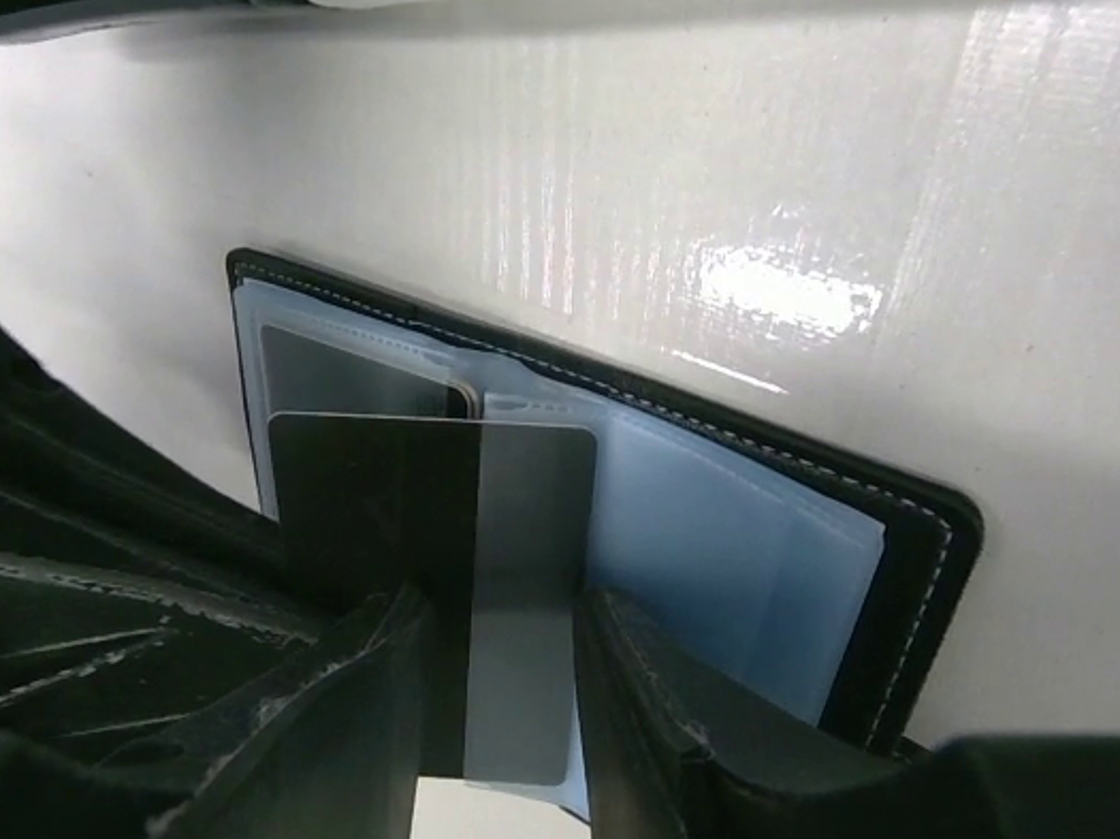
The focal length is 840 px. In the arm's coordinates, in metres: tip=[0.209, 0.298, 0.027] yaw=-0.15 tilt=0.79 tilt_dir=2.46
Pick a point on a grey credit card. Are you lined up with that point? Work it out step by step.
Grey credit card: pixel (459, 509)
Where the gripper would land, going straight down: (504, 594)
Offset right in the image: about -0.007 m
Offset up in the image: about 0.016 m
Image right, in the arm's axes = (cos(yaw), sin(yaw)) = (cos(-0.15), sin(-0.15)) = (0.989, -0.149)
Image up, in the arm's axes = (-sin(yaw), cos(yaw)) = (0.149, 0.989)
Move = offset right * image right + offset up * image up = -0.007 * (0.989, -0.149) + 0.016 * (0.149, 0.989) = (-0.005, 0.017) m
Goal = tip + move = (0.209, 0.298) + (-0.005, 0.017) = (0.204, 0.315) m
Distance to move = sqrt((-0.005)^2 + 0.017^2) = 0.018 m
Lined up (within 0.02 m)? 0.018 < 0.02, so yes
